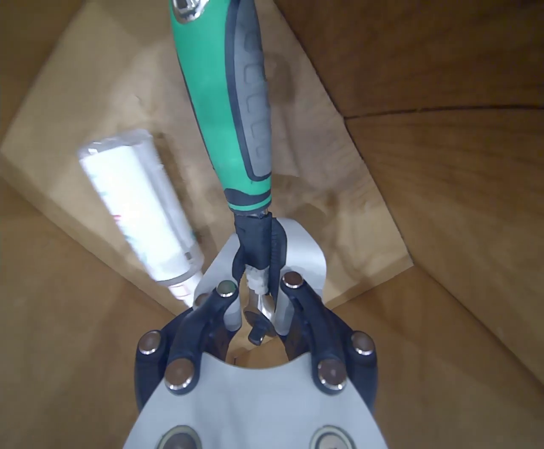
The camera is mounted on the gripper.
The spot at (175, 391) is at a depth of 6.2 cm.
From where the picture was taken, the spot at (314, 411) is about 6.1 cm away.
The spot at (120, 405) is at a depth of 14.1 cm.
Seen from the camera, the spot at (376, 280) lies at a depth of 21.0 cm.
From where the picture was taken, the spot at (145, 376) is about 6.7 cm away.
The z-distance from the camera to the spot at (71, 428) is 11.4 cm.
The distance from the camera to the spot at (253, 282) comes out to 12.2 cm.
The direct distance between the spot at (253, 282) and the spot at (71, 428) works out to 14.9 cm.
